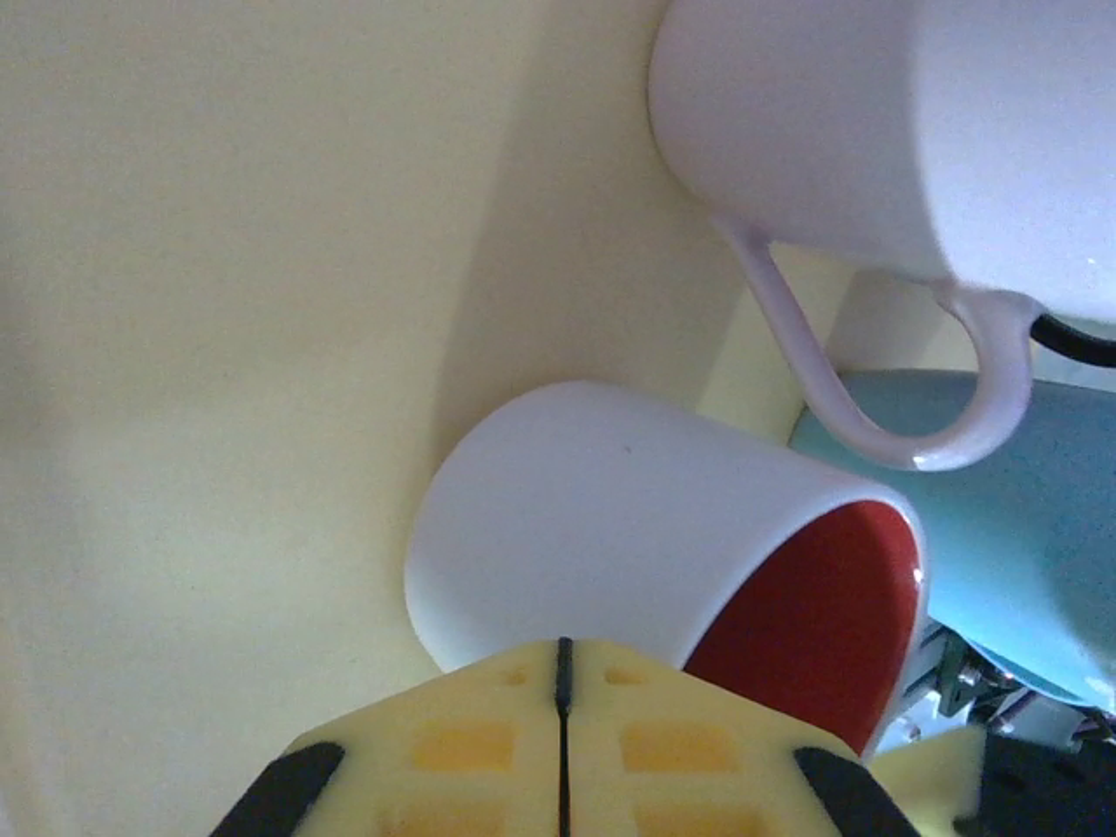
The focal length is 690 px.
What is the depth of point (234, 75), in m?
0.111
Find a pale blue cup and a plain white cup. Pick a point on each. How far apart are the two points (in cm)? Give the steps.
Pale blue cup: at (1020, 523), depth ≈ 17.1 cm
Plain white cup: at (602, 513), depth ≈ 12.3 cm
Offset across the image ≈ 10.9 cm
Depth offset = 17.1 − 12.3 = 4.8 cm
Straight-line distance = √(offset across the image² + depth offset²) = √(10.9² + 4.8²) = 11.9 cm
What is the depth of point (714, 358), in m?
0.202
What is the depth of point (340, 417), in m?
0.140
